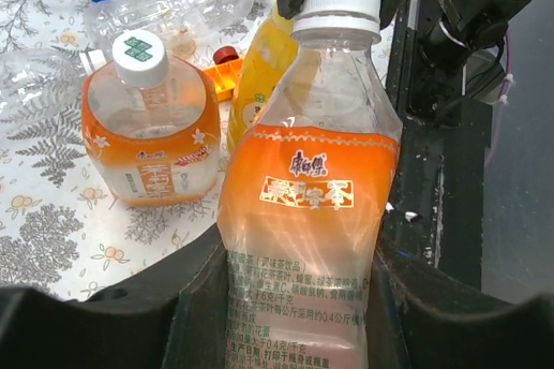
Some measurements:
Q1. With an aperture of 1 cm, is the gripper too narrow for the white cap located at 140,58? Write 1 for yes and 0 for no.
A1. 1

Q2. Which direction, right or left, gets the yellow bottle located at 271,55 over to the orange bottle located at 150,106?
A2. Left

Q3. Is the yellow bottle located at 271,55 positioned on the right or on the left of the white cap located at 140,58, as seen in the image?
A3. Right

